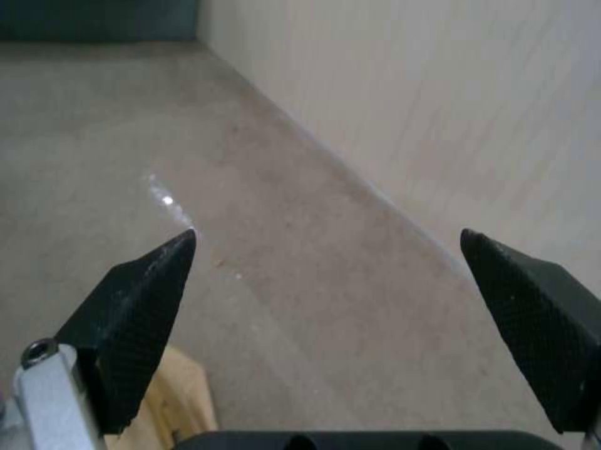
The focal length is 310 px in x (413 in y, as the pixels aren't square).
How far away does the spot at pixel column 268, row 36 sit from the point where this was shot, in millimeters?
760
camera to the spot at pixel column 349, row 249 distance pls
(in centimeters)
54.2
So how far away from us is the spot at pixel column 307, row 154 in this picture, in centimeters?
70.3
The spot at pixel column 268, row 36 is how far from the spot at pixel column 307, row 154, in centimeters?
25.4
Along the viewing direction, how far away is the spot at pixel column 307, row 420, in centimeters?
33.2
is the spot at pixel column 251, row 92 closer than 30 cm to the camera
No.
